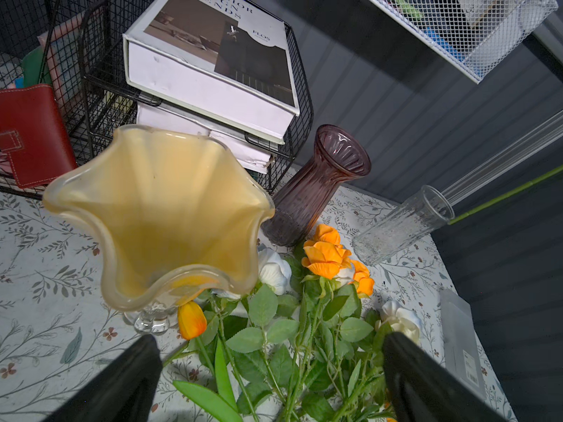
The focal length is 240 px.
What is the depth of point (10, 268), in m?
0.283
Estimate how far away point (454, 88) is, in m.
0.523
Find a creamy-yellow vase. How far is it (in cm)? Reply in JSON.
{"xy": [157, 204], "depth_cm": 23.2}
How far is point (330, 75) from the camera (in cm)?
50.4
